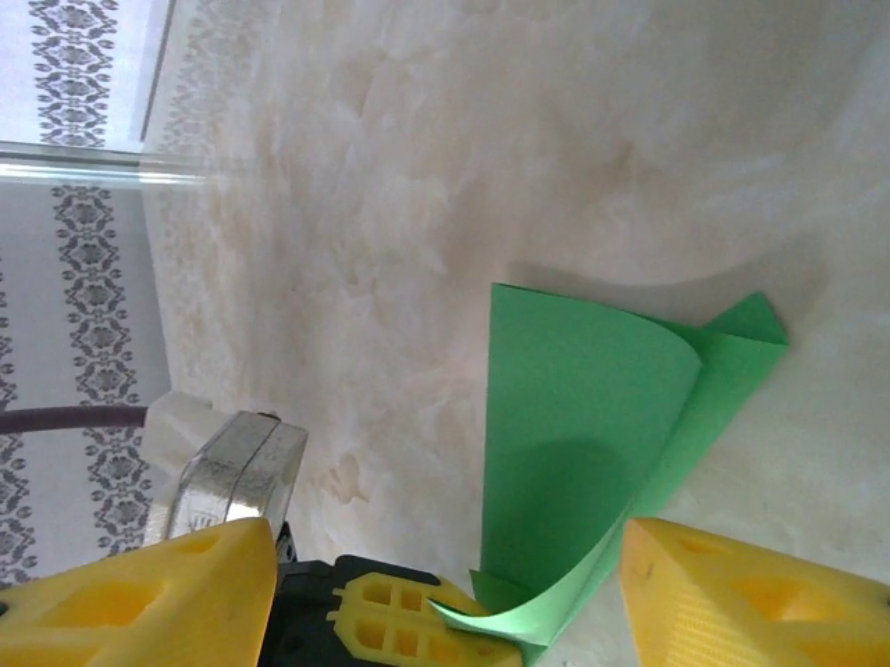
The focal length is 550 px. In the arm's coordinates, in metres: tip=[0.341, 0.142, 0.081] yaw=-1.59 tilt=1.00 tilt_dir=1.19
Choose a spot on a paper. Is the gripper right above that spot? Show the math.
Paper: at (609, 399)
Where the gripper would land: (682, 459)
Gap right in the picture ≈ -0.022 m
Gap up in the picture ≈ 0.011 m
Picture right, in the arm's axes = (cos(yaw), sin(yaw)) = (cos(-1.59), sin(-1.59)) = (-0.019, -1.000)
Picture up, in the arm's axes = (-sin(yaw), cos(yaw)) = (1.000, -0.019)
Move = gap right × picture right + gap up × picture up = -0.022 × (-0.019, -1.000) + 0.011 × (1.000, -0.019) = (0.011, 0.022) m
Goal = tip + move = (0.341, 0.142) + (0.011, 0.022) = (0.352, 0.164) m
Length of the move = √(0.011² + 0.022²) = 0.025 m
Lined up (within 0.02 m)? 0.025 ≥ 0.02, so no
